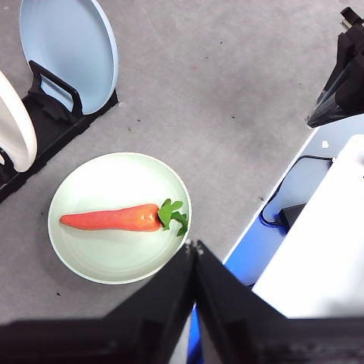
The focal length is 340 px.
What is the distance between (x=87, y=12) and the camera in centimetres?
50.4

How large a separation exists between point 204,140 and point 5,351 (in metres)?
0.544

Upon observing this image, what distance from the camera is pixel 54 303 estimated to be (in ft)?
1.507

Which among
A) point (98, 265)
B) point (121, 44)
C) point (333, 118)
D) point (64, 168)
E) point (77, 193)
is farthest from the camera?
point (121, 44)

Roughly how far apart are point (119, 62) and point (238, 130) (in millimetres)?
265

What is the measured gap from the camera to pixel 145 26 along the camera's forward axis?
708mm

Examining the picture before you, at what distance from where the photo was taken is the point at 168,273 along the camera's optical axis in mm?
101

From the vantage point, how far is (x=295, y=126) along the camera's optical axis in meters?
0.601

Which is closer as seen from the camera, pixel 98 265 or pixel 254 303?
pixel 254 303

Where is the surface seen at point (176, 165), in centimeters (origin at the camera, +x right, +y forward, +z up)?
(-0.8, 56.0, 2.7)

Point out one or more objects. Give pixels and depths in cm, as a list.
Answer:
- green plate (121, 216): 47.5 cm

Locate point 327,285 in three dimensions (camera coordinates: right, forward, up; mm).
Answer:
(201, 472, -143)

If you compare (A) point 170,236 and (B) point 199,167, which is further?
(B) point 199,167

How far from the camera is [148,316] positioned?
0.079 metres

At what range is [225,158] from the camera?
567 mm

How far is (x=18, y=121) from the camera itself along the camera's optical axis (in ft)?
1.358

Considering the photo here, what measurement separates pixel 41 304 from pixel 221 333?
0.445 m

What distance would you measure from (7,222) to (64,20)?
31.4 cm
